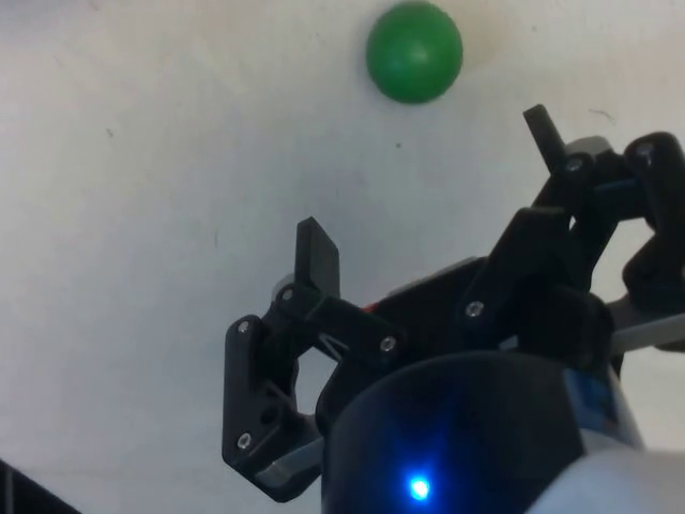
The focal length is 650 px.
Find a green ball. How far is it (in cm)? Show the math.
Pixel: (414, 48)
Edge pixels: (366, 52), (462, 52)
Apparent span = 462 - 366 = 96 px
Real span ≈ 4.3 cm
Distance from the camera = focal length · real span / apparent span = 650 · 4.3 / 96 = 29.1 cm
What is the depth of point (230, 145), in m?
0.36
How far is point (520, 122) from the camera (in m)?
0.35
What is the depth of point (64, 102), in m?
0.34
